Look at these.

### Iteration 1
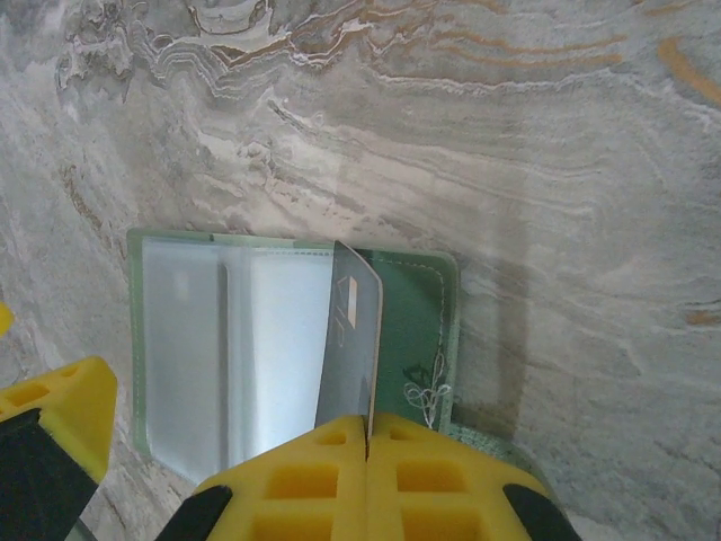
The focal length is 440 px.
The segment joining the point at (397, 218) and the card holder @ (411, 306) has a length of 2.4 cm.

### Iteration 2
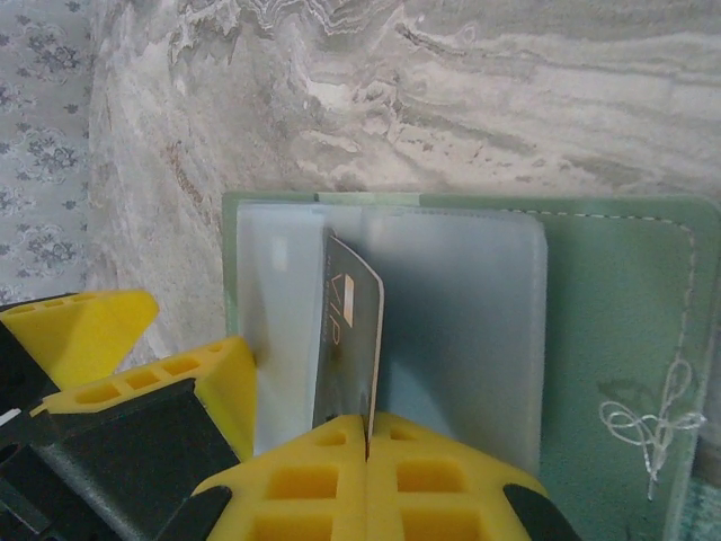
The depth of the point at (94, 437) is 10.3 cm.
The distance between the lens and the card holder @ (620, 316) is 7.4 cm.

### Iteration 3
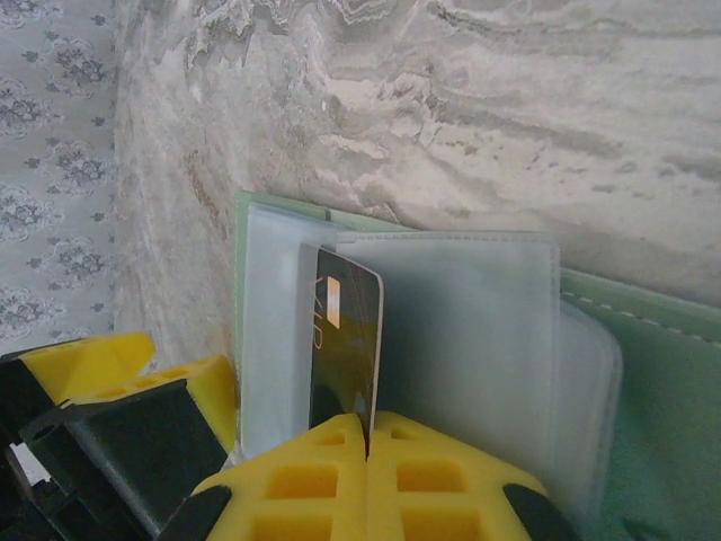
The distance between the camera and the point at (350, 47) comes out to 11.9 cm.

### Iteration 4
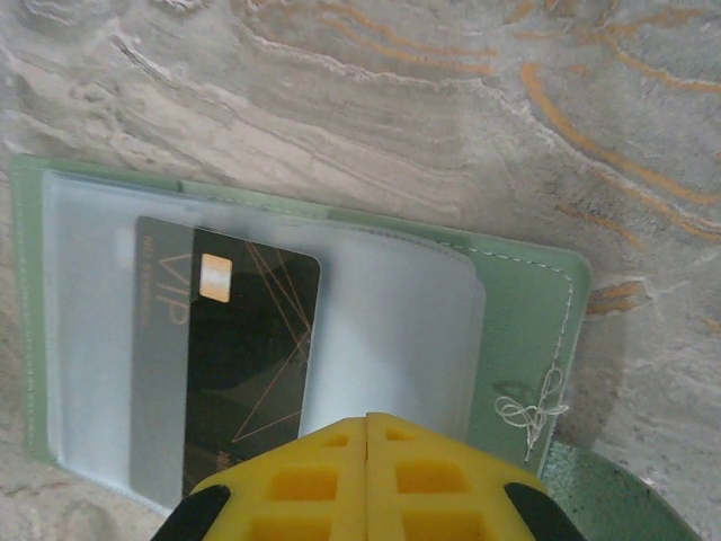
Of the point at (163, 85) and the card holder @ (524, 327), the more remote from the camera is the point at (163, 85).
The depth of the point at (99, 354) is 14.0 cm.
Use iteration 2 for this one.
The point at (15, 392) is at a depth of 19.1 cm.

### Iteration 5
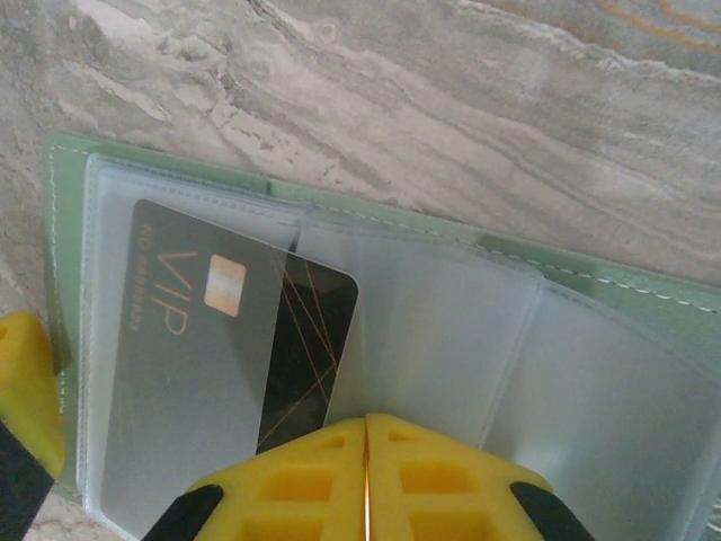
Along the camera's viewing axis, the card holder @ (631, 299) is 7.7 cm out.
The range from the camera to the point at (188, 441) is 11.3 cm.
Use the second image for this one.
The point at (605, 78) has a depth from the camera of 7.6 cm.
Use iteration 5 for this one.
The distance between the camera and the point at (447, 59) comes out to 8.0 cm.
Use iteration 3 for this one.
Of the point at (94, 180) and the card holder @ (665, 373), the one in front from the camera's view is the card holder @ (665, 373).
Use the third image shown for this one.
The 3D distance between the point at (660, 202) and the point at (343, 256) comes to 6.8 cm.
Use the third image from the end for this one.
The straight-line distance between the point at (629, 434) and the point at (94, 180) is 61.4 cm.
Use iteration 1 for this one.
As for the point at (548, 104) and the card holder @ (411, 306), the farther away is the card holder @ (411, 306).
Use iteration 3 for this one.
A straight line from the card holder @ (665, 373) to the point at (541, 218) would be 3.0 cm long.
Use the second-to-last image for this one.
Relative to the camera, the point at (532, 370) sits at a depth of 9.7 cm.
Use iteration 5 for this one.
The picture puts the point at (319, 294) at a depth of 9.5 cm.
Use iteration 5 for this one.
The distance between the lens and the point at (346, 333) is 9.4 cm.
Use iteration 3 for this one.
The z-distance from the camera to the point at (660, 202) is 6.0 cm.
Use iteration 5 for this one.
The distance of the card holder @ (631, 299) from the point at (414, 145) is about 4.8 cm.
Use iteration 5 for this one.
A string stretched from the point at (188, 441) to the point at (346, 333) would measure 5.5 cm.
